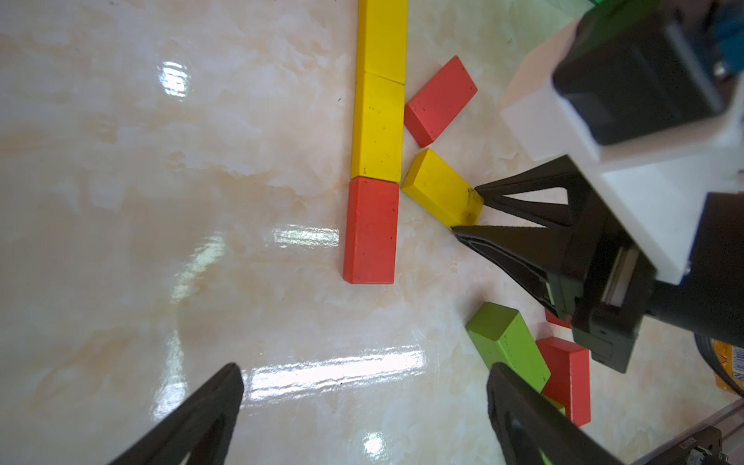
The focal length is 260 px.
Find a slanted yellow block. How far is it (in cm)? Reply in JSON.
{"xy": [435, 186], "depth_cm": 17.6}
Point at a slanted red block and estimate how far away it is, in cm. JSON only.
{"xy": [567, 388], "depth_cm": 20.7}
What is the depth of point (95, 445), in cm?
11.5
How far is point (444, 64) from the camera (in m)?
0.20
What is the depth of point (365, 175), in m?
0.15
